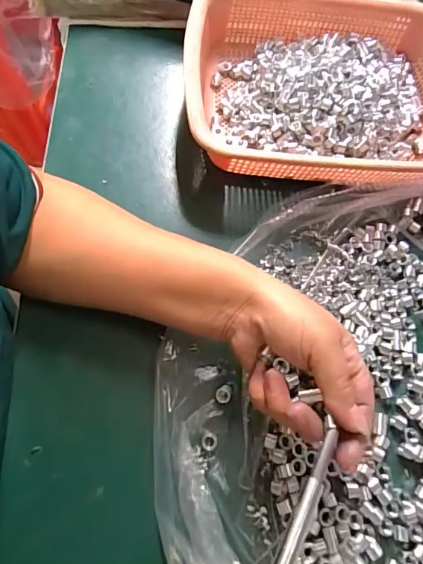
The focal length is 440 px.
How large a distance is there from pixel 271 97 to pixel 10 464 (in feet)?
1.31

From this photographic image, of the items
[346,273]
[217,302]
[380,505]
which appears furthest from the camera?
[346,273]

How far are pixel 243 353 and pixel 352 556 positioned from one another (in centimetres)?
17.0

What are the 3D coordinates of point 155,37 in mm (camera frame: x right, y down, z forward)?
(-67, -292, 485)

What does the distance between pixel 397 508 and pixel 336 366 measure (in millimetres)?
155

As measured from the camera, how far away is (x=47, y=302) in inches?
15.21

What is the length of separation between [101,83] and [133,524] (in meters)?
0.41

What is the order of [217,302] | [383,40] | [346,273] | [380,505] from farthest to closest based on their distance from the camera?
[383,40]
[346,273]
[380,505]
[217,302]

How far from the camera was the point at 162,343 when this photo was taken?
1.276 ft

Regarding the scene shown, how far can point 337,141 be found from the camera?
1.397 ft

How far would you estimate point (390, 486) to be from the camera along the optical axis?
0.38m

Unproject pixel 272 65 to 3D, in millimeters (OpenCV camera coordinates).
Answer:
(67, -237, 447)

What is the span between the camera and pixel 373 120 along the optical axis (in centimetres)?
43.2

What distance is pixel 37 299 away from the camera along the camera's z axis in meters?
0.38

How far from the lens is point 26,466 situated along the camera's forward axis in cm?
35.9

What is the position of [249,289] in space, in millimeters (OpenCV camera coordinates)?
(28, 4, 319)

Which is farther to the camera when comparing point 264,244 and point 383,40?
point 383,40

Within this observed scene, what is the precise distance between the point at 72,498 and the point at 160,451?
7.1 cm

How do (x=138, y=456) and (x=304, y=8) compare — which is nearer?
(x=138, y=456)

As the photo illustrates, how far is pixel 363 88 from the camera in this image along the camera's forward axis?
42.8 cm

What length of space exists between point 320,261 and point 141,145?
8.48 inches

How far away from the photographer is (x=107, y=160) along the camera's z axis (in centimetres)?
43.7
